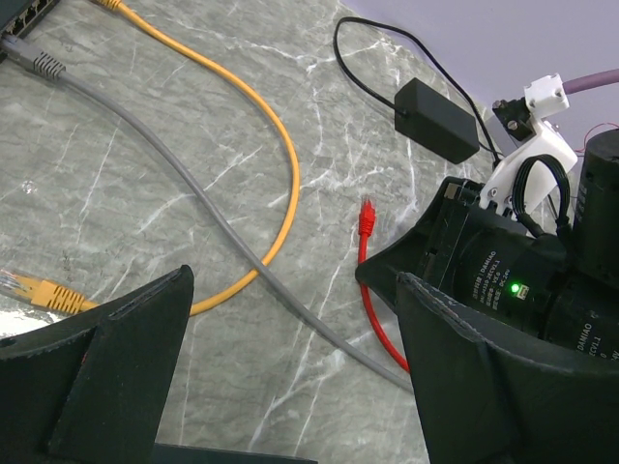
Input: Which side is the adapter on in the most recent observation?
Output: right
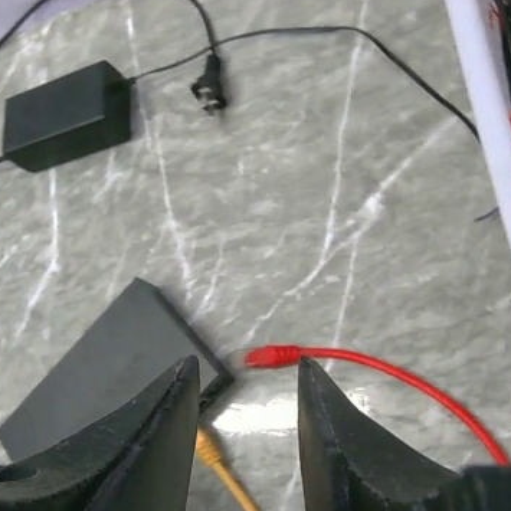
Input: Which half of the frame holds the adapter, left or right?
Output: left
